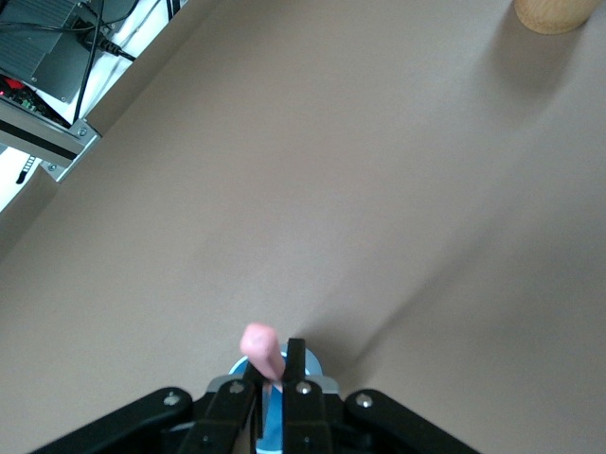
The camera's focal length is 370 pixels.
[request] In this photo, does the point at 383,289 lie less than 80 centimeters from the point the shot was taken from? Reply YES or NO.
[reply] YES
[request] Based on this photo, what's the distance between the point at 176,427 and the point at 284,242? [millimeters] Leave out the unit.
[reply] 310
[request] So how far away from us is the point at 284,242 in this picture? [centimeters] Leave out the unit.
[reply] 41.2
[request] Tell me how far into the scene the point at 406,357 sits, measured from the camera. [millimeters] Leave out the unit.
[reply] 370
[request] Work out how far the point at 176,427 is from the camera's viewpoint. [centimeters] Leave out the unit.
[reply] 10.5
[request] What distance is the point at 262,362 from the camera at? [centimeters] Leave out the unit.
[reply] 11.1
